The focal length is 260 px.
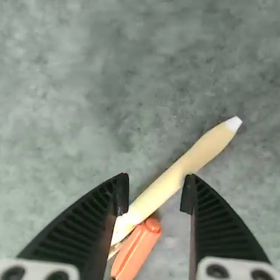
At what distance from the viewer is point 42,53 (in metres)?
0.14

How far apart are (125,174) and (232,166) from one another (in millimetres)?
54

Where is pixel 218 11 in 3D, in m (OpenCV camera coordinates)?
(0.034, -0.056, 0.114)

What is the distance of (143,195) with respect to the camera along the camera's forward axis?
0.459 ft

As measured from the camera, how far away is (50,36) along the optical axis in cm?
13.3

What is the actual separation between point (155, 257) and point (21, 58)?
5.28 inches

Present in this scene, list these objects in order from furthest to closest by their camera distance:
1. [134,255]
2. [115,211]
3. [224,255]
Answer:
[134,255], [115,211], [224,255]

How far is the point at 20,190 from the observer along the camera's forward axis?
0.16m

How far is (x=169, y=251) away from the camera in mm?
154

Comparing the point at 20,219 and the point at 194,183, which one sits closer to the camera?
the point at 194,183

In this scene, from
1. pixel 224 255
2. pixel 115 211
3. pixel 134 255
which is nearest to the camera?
pixel 224 255

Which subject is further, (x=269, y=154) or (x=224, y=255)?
(x=269, y=154)

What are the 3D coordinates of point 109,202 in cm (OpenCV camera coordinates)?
(-1.3, 2.6, 11.2)

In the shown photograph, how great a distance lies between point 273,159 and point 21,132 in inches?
5.31

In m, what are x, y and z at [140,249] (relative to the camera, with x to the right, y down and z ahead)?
(0.001, 0.061, 0.147)

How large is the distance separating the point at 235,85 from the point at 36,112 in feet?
0.34

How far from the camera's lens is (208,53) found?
4.68 inches

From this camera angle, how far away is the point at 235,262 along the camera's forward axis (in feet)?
0.24

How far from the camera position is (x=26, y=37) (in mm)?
137

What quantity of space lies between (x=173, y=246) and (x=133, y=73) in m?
0.10

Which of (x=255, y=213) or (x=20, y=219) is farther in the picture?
(x=20, y=219)

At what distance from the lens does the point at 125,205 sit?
4.85 inches

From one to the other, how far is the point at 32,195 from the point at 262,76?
14.2 centimetres
